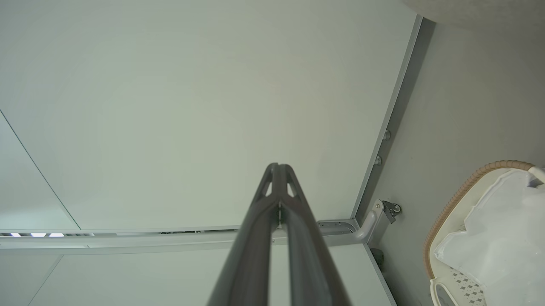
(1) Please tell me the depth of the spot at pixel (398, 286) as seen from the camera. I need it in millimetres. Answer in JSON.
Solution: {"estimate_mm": 726}
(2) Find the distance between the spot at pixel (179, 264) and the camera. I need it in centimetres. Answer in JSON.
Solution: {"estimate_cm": 71.6}
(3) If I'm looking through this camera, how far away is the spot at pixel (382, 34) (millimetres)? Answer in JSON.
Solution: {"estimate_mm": 541}
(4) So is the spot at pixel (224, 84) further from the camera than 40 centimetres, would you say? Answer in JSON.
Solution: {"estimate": true}
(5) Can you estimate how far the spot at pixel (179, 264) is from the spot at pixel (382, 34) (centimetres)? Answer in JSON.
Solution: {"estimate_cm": 94.7}
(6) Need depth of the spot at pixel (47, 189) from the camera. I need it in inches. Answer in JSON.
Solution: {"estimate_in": 27.2}
